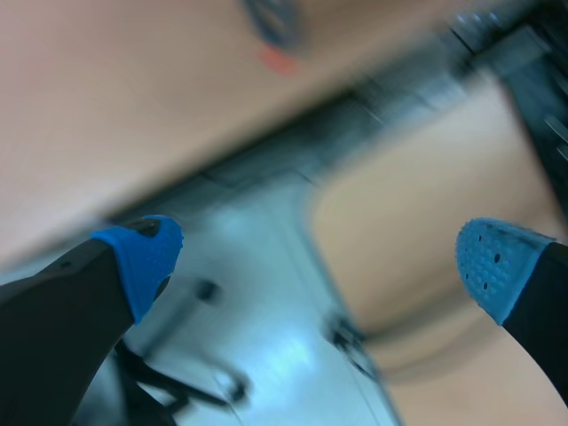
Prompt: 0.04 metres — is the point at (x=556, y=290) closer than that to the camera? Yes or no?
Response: no

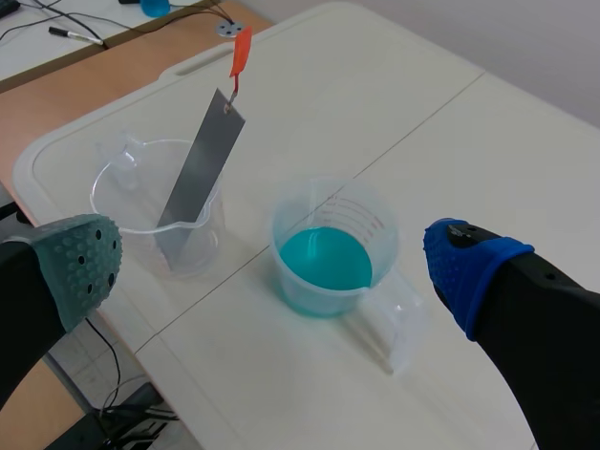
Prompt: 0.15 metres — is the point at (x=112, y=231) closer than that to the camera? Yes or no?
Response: yes

